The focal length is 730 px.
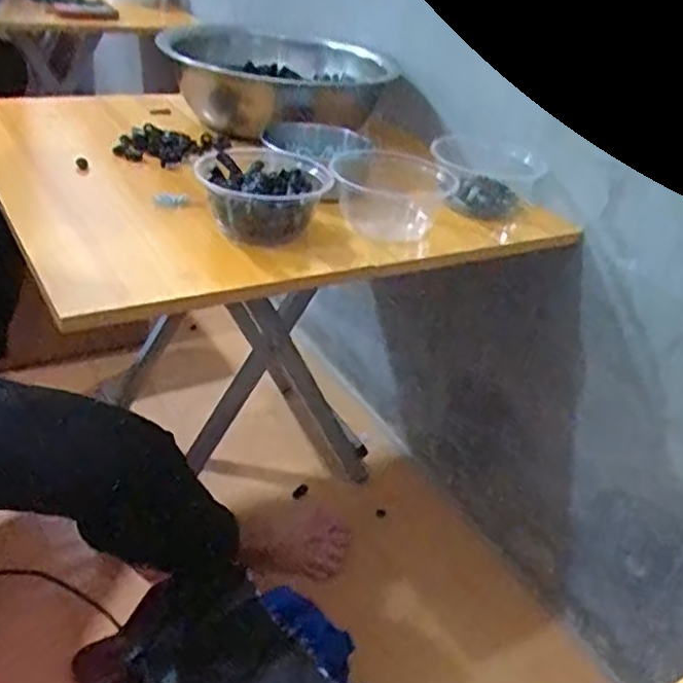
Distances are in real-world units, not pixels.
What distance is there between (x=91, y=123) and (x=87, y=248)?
14.93 inches

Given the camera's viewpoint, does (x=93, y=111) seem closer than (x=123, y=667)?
No

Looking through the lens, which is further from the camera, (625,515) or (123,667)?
(625,515)

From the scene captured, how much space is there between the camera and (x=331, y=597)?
0.947 meters

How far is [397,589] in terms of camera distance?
1.009m

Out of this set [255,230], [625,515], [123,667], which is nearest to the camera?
[255,230]

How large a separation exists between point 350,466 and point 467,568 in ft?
0.816

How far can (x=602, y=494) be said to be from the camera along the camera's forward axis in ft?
3.142

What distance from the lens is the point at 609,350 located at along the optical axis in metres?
0.897

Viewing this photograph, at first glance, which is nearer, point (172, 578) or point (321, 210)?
point (321, 210)

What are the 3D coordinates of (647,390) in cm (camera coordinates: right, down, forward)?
(36.1, 5.8, 85.9)

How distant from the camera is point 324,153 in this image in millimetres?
926

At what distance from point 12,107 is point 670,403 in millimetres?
828

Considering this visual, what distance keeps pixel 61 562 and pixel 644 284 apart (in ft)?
2.802

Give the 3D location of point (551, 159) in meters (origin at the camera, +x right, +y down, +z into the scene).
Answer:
(0.269, -0.232, 0.927)

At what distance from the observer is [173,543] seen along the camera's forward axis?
0.867 metres

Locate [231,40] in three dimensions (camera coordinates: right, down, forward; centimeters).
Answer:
(-17.6, -48.4, 116.1)

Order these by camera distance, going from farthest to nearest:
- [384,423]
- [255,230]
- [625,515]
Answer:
1. [384,423]
2. [625,515]
3. [255,230]

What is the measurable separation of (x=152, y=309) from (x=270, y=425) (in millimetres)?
720

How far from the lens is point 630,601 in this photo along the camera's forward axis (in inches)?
35.92

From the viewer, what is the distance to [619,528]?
93.1 cm

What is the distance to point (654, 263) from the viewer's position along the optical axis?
822 mm

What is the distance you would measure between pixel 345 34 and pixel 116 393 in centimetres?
79.5
